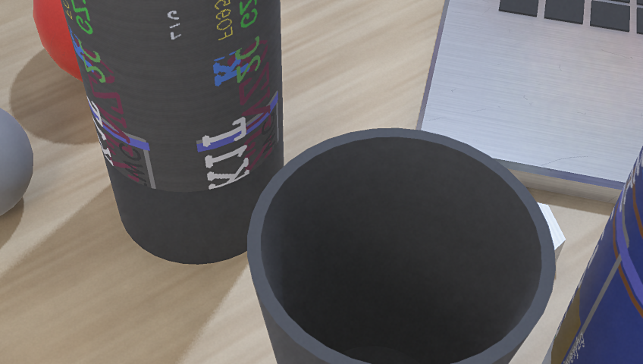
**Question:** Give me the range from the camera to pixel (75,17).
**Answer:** 22.2 cm

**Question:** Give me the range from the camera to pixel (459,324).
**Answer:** 24.1 cm

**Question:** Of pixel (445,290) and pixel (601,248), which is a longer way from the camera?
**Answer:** pixel (445,290)

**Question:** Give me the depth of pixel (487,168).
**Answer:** 20.5 cm

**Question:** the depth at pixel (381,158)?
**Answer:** 21.5 cm

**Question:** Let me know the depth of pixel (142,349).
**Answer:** 27.4 cm

